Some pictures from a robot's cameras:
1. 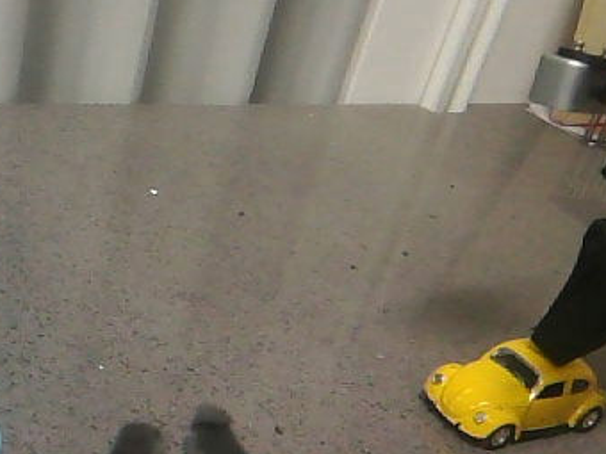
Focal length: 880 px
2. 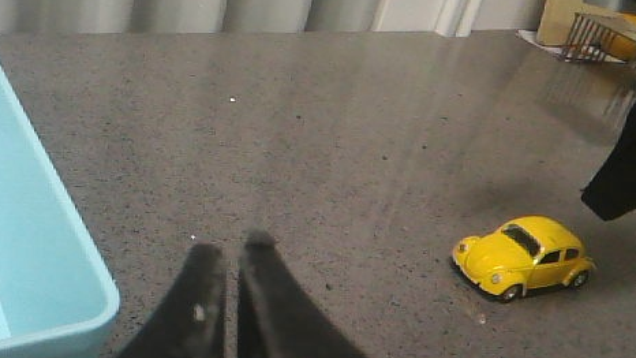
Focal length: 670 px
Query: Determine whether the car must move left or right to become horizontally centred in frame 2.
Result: Left
